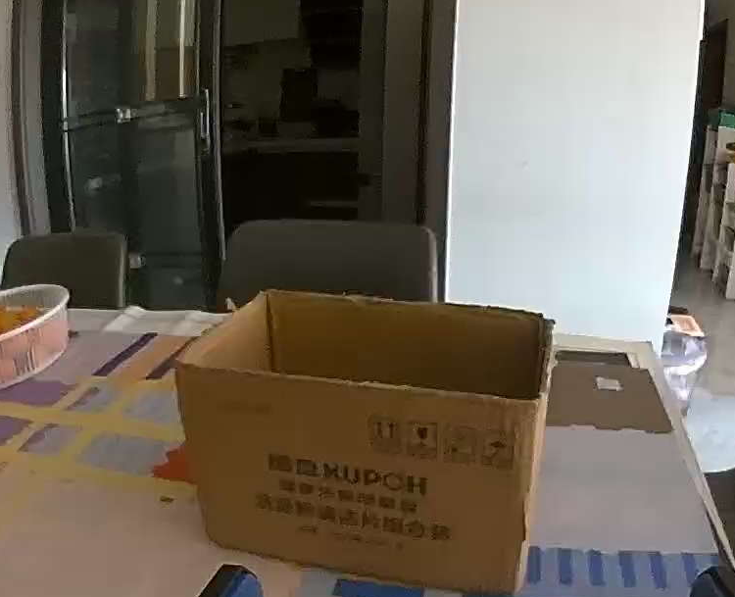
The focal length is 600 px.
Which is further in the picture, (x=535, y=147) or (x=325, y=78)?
(x=325, y=78)

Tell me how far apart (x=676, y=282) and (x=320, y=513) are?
12.036 ft

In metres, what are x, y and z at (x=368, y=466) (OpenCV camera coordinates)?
(0.000, 0.097, 0.343)

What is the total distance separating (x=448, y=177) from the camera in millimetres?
1497

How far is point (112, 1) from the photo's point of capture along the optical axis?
1.740 m

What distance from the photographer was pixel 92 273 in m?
1.027

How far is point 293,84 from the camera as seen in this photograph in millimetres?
3316

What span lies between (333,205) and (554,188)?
2.227 metres

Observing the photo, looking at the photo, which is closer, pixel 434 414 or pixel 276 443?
pixel 434 414

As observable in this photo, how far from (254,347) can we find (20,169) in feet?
6.326

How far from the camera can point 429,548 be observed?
35.1 cm

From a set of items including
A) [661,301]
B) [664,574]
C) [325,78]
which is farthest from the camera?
[325,78]

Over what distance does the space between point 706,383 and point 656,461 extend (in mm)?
2026

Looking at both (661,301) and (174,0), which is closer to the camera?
(661,301)

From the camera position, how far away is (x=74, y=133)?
1.933 m

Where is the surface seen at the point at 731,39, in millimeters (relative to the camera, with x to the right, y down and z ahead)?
(2709, -2196, 3848)

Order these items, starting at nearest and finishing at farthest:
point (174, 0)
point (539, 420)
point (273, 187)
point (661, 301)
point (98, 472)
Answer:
point (539, 420)
point (98, 472)
point (661, 301)
point (174, 0)
point (273, 187)

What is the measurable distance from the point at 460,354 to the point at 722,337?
9.077ft

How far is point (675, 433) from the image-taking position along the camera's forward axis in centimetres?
53.3

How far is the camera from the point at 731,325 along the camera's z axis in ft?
9.181

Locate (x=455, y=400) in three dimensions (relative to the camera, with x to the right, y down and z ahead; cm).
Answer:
(4.6, 5.3, 31.2)

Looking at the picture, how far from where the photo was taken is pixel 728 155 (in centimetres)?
342.9

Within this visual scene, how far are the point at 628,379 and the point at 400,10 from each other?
1.317m
